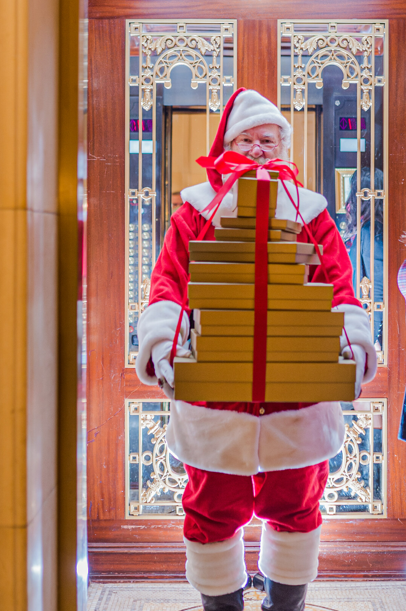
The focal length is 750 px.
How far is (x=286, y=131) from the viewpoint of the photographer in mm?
2238

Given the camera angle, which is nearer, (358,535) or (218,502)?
(218,502)

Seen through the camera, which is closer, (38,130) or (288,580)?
(38,130)

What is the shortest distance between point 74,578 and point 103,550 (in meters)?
1.36

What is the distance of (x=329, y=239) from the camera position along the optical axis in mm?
2234

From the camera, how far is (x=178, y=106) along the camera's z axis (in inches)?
116

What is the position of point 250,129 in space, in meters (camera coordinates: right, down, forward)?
(0.14, -0.52, 2.20)

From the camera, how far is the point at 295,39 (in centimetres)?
287

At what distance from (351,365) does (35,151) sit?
826 mm

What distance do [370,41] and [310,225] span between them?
3.46 ft

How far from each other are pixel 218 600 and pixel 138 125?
174 cm

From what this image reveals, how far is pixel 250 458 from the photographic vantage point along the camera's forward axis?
2083 millimetres

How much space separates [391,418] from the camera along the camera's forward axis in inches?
118

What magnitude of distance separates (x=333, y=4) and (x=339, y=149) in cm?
57

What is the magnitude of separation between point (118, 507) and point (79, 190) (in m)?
1.72

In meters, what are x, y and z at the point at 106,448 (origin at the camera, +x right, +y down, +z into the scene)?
(-0.39, 0.57, 3.12)

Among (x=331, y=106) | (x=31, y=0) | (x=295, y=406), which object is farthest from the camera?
(x=331, y=106)

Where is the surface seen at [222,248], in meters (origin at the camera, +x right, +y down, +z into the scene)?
(0.04, -0.13, 1.70)

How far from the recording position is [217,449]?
210cm

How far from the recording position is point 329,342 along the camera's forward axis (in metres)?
1.69

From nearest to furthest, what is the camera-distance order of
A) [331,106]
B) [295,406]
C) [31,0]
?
[31,0], [295,406], [331,106]

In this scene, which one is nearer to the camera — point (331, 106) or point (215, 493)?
point (215, 493)

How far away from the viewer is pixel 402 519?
304 cm
